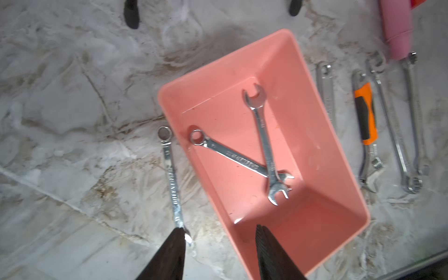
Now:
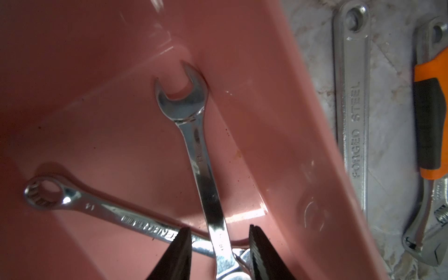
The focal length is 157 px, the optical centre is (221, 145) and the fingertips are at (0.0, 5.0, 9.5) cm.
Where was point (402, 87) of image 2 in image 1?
[350, 100]
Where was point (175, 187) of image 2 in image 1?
[249, 140]
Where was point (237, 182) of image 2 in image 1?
[277, 140]
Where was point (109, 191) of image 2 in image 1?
[219, 140]
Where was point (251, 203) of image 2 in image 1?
[284, 152]
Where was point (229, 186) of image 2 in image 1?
[273, 142]
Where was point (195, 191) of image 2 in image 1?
[258, 143]
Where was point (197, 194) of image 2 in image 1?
[259, 145]
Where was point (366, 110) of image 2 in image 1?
[334, 110]
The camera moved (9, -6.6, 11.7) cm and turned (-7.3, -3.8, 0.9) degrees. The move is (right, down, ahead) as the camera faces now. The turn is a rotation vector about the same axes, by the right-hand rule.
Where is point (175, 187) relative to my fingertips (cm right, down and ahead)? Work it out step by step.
Same point in image 1: (249, 140)
Lens distortion: small
Corrected for the turn = (249, 140) rotated by (7.3, 3.8, -0.9) degrees = (260, 119)
Shift in x = 260 - 175 = 85 px
Pixels from centre = 260 - 221 = 39 px
Depth = (focal length × move right - pixels from centre × move ahead) / shift = (157 × 9 - 39 × 11.7) / 85 = (1413 - 456.3) / 85 = 956.7 / 85 = 11.3 cm
Right of the camera ≈ -3.3 cm
Down from the camera ≈ 2.7 cm
From the fingertips = (right, down, depth) - fingertips = (-3.3, 2.7, 11.3) - (0.0, 5.0, 9.5) = (-3.3, -2.3, 1.8) cm
Between the fingers? no
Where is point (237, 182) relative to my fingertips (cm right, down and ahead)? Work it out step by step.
Same point in image 1: (277, 140)
Lens distortion: small
Corrected for the turn = (277, 140) rotated by (7.3, 3.8, -0.9) degrees = (290, 118)
Shift in y = 118 - 182 = -64 px
Pixels from centre = 118 - 145 = -27 px
Depth = (focal length × move down - pixels from centre × move ahead) / shift = (157 × (-6.6) - (-27) × 11.7) / (-64) = (-1036.2 - (-315.9)) / (-64) = -720.3 / (-64) = 11.3 cm
Right of the camera ≈ 1.1 cm
Down from the camera ≈ 2.5 cm
From the fingertips = (right, down, depth) - fingertips = (1.1, 2.5, 11.3) - (0.0, 5.0, 9.5) = (1.1, -2.5, 1.8) cm
Between the fingers? no
